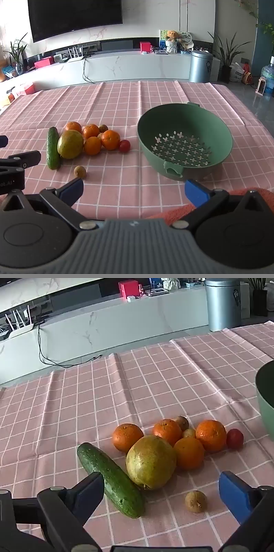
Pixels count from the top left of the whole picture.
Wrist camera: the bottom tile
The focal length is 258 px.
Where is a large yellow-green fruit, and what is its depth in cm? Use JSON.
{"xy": [151, 462], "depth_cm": 29.9}
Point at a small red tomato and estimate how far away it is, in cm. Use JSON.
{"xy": [234, 438], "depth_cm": 35.6}
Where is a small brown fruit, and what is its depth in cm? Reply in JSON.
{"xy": [196, 501], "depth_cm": 28.7}
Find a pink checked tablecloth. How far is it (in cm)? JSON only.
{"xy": [22, 426], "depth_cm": 48.9}
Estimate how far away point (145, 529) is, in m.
0.28
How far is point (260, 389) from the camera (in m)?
0.36
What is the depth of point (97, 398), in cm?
52.9
